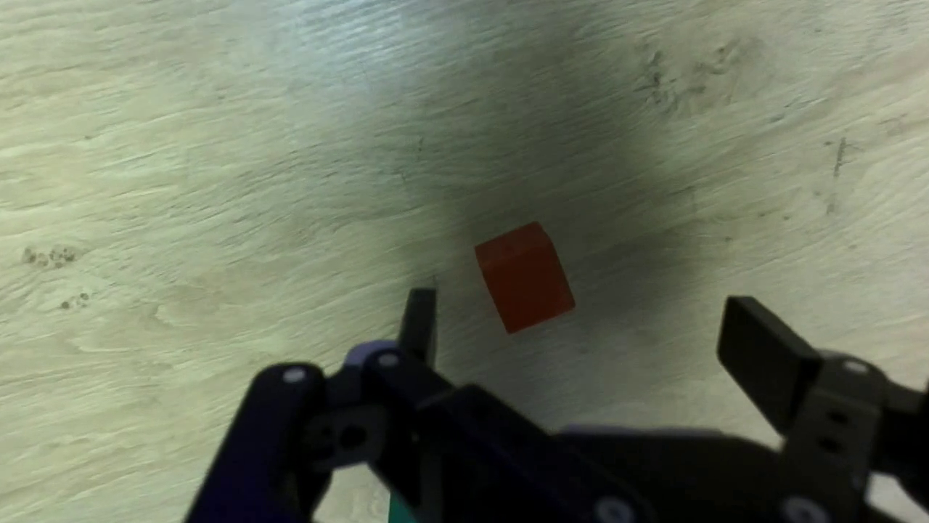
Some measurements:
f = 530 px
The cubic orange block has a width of 3.9 centimeters.
